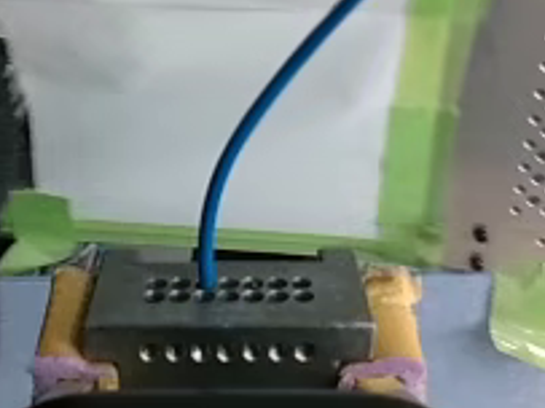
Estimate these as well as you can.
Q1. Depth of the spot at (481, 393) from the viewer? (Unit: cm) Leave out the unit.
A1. 68.0

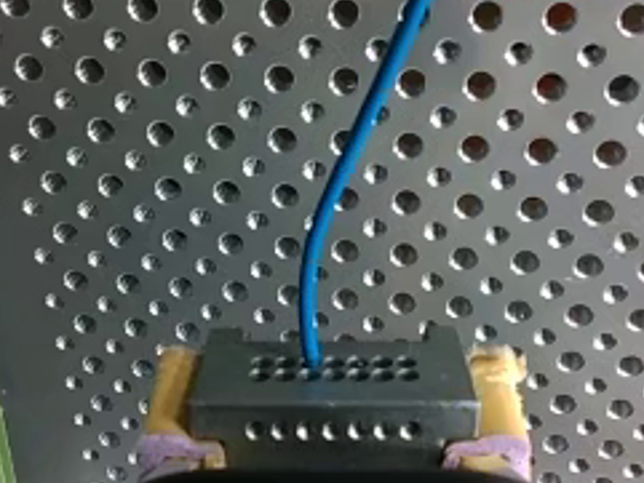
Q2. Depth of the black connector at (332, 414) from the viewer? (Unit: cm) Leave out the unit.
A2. 11.2

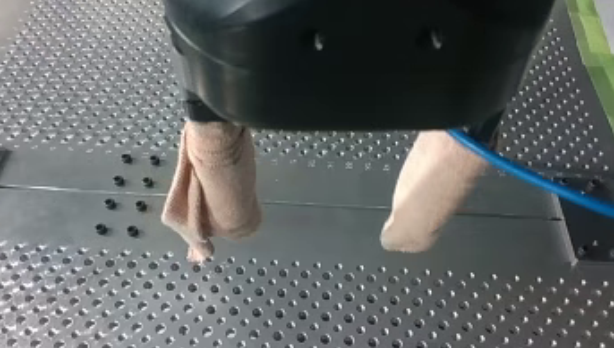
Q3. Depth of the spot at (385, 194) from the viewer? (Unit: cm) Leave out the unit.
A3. 55.6

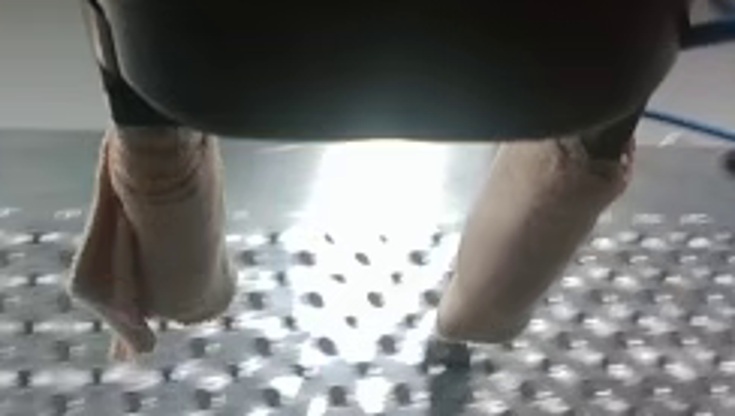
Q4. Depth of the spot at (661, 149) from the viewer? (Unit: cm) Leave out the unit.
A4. 40.9

